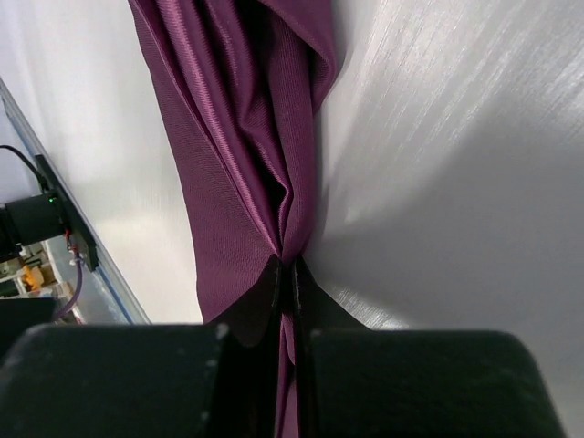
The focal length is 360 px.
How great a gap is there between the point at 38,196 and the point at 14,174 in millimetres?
351

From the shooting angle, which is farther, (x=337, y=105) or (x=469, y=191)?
(x=337, y=105)

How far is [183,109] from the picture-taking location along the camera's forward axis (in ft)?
0.49

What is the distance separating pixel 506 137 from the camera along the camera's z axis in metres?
0.08

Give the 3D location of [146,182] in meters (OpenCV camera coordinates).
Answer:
(-0.104, -0.026, 0.252)

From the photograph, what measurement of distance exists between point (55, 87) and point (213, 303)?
304 millimetres

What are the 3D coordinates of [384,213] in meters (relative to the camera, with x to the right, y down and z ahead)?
(0.028, -0.002, 0.111)

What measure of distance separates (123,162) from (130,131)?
0.04 meters

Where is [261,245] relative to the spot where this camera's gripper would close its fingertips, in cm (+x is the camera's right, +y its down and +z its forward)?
(-1.1, -0.7, 0.4)

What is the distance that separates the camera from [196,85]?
0.13 metres

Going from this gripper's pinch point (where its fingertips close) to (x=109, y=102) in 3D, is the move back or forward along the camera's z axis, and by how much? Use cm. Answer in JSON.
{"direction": "forward", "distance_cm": 10.6}

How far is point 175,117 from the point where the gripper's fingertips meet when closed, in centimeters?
8.1

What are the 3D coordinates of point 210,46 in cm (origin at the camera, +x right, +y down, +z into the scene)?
(-2.9, -5.9, 12.3)

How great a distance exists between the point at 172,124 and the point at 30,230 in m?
0.42

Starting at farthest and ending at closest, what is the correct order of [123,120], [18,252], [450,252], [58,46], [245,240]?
[18,252] → [58,46] → [123,120] → [245,240] → [450,252]

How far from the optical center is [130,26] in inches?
7.59

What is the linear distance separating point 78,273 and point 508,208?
24.78 inches

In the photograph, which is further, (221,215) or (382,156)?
(221,215)

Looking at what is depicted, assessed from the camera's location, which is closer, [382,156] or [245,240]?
[382,156]

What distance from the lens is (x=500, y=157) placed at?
0.08 meters

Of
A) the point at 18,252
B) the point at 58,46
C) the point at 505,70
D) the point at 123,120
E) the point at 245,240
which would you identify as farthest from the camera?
the point at 18,252

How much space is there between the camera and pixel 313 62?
110 millimetres

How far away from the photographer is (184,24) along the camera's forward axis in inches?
4.73

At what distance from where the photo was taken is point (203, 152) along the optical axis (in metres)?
0.15

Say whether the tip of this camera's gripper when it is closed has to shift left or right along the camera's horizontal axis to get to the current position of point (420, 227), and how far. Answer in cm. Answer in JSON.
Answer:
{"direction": "right", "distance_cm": 4.0}

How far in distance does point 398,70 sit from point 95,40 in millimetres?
230

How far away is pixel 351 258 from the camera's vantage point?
0.13m
